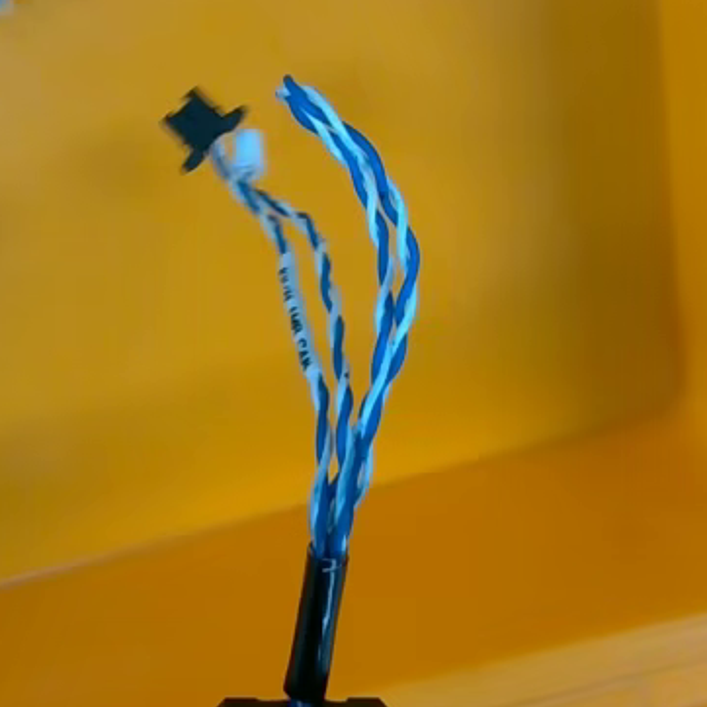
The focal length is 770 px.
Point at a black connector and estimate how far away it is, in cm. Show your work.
Location: (204, 124)
Opposite edges: (180, 106), (216, 142)
Span in pixels = √((216 − 180)² + (142 − 106)²) = 51 px
Physical span ≈ 1.1 cm
Distance = focal length × physical span ÷ span in pixels = 770 × 1.1 ÷ 51 = 16.6 cm
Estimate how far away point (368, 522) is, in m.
0.218
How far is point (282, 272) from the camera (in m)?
0.191
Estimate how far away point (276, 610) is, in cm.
20.0
